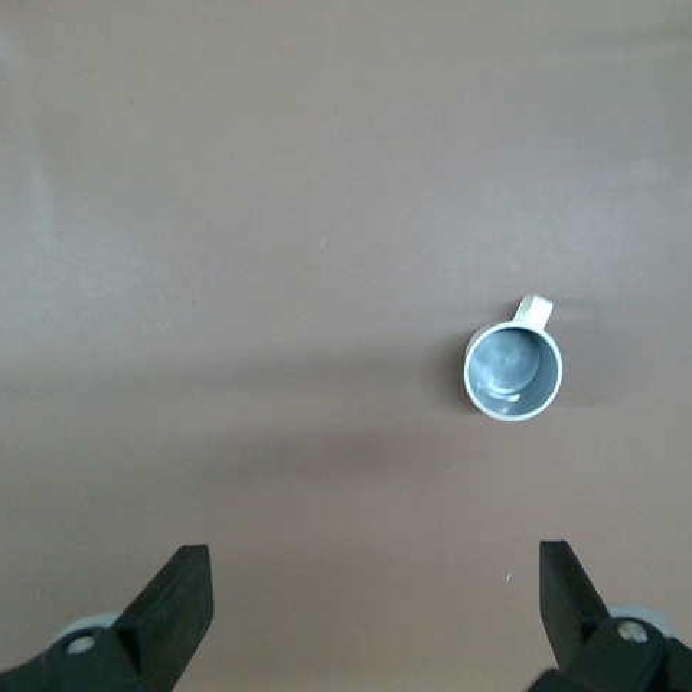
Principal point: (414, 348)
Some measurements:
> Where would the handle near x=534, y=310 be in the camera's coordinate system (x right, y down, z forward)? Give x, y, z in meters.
(0.114, -0.036, 0.532)
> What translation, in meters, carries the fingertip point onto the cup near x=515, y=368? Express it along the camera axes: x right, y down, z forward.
(0.113, -0.039, 0.403)
